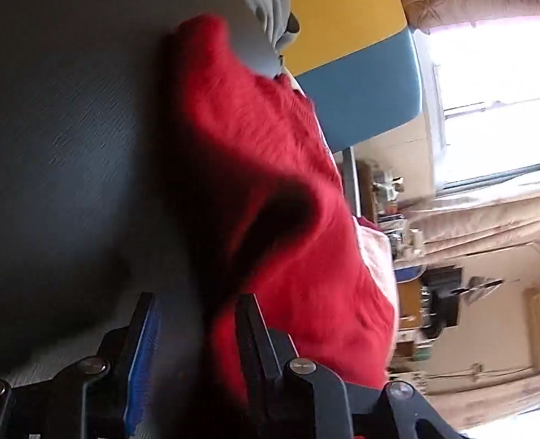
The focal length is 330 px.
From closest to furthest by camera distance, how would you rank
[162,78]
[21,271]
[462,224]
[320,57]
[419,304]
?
[21,271], [162,78], [320,57], [462,224], [419,304]

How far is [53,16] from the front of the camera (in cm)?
10.4

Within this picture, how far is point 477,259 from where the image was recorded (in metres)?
2.229

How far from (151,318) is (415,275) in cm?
245.6

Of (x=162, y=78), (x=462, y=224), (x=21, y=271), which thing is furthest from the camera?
(x=462, y=224)

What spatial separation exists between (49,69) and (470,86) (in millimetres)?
1817

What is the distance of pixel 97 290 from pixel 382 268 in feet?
2.564

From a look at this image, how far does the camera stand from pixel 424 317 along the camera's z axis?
2.369 metres

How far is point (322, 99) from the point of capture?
1.093m

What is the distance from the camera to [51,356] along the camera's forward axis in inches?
3.42

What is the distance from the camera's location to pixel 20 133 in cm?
8.9

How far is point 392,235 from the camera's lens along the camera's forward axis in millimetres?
1552

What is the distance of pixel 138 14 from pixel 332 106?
103.8cm

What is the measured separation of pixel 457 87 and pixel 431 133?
29.1 cm

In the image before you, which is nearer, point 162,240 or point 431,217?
point 162,240

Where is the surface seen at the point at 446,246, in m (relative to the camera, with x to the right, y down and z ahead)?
(1.087, 0.165, 1.819)

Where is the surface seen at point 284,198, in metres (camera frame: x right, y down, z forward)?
(0.007, -0.010, 0.163)

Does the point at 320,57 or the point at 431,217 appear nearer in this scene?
the point at 320,57

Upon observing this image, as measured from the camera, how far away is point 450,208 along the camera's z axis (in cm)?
177.7

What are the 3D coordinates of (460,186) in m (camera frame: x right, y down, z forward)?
(1.219, -0.189, 1.853)

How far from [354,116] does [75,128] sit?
1170 millimetres

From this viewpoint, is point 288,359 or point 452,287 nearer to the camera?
point 288,359

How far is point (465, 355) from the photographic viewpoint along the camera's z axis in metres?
2.645
